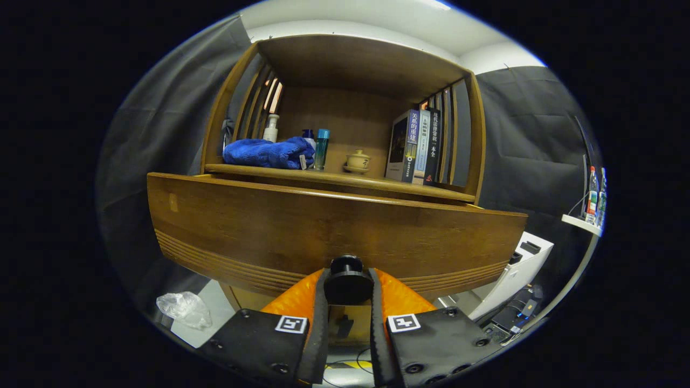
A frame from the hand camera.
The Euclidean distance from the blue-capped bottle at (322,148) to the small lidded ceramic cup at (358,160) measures 0.119 meters.
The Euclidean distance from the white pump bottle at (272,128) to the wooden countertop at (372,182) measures 0.403 meters.
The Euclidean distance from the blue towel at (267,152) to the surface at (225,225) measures 0.198 meters.
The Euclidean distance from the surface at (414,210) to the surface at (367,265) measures 0.070 meters.
